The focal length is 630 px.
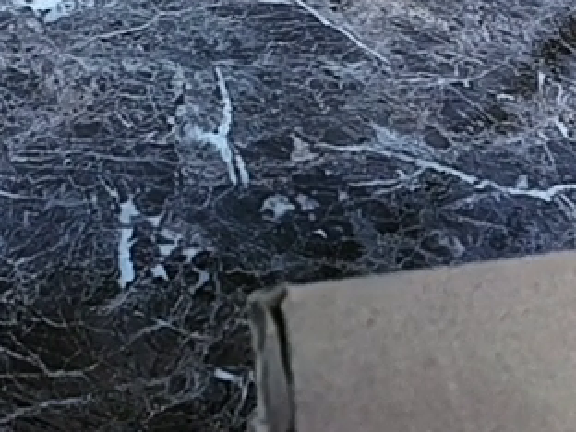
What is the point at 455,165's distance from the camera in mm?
337

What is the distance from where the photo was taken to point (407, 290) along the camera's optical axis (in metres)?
0.065

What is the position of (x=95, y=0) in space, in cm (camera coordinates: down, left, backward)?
(-11.3, 10.2, -31.1)

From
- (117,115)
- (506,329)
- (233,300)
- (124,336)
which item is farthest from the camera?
(117,115)

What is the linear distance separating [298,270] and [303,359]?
0.688 ft

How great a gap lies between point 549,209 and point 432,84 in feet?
0.333

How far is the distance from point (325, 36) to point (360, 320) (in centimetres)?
31.5

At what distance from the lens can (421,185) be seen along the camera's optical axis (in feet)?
1.053

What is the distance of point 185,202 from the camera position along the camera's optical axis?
268 mm

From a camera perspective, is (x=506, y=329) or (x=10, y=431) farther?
(x=10, y=431)

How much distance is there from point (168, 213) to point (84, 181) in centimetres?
3.8

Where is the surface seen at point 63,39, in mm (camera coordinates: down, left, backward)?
(-87, 111, -291)

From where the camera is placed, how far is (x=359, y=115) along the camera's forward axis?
331 mm

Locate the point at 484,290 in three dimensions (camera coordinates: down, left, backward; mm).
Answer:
(8, -21, -64)

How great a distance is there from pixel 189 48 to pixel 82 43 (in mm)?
55

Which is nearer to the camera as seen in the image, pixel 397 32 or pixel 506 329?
pixel 506 329

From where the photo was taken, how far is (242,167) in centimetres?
28.8

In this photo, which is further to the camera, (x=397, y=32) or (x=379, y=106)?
(x=397, y=32)

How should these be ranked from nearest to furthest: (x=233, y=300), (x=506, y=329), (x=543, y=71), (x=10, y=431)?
(x=506, y=329), (x=10, y=431), (x=233, y=300), (x=543, y=71)

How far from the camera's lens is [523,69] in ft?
1.354

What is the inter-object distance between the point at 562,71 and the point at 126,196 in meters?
0.335

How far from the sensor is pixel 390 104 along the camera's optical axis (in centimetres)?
34.4

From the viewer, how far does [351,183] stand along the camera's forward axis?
11.99 inches
